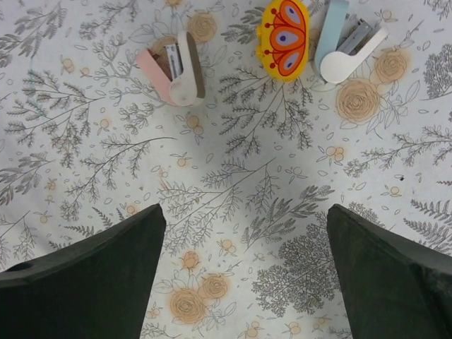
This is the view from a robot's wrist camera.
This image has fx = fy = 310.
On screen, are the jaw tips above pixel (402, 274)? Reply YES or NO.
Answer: YES.
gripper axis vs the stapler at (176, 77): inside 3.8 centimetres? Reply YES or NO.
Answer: NO
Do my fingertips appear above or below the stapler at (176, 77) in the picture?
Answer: The fingertips appear below the stapler at (176, 77) in the picture.
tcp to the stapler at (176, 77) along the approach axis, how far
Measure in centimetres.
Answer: Estimated 16 centimetres.
